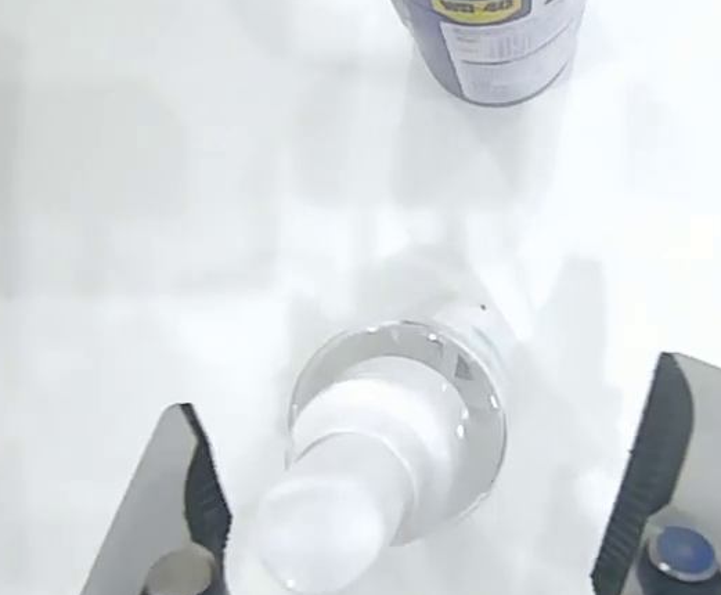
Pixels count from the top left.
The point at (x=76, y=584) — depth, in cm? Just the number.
25.3
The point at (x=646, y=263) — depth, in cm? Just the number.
19.3
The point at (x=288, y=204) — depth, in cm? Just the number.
21.9
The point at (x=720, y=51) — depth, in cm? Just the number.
18.3
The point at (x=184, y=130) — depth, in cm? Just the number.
22.5
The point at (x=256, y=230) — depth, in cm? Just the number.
22.3
